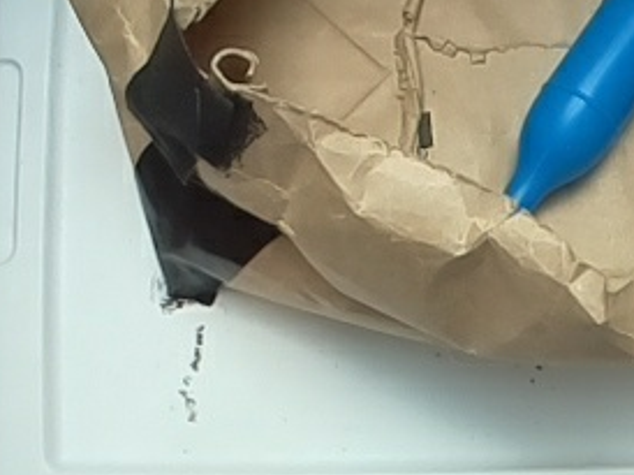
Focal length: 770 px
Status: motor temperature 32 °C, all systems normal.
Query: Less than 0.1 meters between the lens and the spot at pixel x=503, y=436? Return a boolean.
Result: False
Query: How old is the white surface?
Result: I can't tell its age from a photo.
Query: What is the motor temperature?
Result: 32 °C
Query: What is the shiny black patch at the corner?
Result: It looks like a piece of black tape.
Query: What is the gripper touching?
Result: If the blue tapered piece is part of the gripper, its tip seems to be at the edge of the crumpled brown paper.
